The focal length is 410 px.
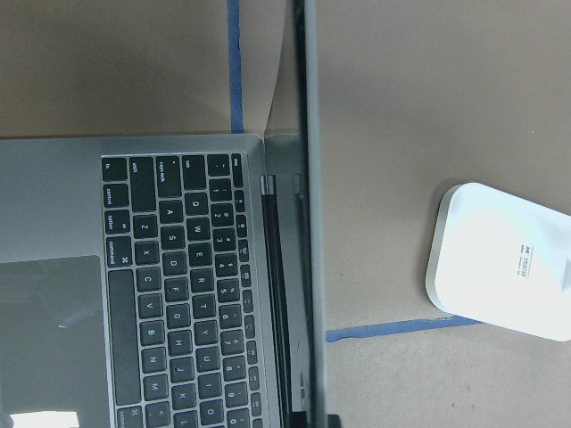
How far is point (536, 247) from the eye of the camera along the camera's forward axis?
0.387m

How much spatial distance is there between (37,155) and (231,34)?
0.176 m

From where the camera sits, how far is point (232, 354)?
12.50 inches

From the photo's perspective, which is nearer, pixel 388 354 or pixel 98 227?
pixel 98 227

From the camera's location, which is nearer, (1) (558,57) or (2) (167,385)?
(2) (167,385)

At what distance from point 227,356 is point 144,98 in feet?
0.680

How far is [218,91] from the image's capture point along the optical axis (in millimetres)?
334

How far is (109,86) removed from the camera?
312 mm

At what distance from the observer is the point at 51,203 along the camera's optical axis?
0.293m

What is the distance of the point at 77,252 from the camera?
0.966 ft

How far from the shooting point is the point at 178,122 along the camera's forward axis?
0.324m

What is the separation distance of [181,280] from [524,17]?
0.430 metres

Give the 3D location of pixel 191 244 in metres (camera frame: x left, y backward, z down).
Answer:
(0.072, -0.316, 0.022)

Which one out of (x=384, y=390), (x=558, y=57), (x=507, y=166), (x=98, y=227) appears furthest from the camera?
(x=558, y=57)

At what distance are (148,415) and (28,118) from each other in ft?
0.753

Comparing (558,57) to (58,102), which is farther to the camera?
(558,57)

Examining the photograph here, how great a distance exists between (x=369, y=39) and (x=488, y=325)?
286 mm

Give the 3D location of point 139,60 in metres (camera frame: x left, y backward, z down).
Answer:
(0.113, -0.319, -0.120)

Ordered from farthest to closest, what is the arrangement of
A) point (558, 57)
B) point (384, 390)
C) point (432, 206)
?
point (558, 57), point (432, 206), point (384, 390)

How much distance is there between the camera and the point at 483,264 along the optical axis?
373 millimetres

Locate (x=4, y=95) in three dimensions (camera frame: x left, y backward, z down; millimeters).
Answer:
(198, -291, -85)

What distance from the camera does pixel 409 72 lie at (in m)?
0.385

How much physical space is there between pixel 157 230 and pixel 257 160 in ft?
0.311
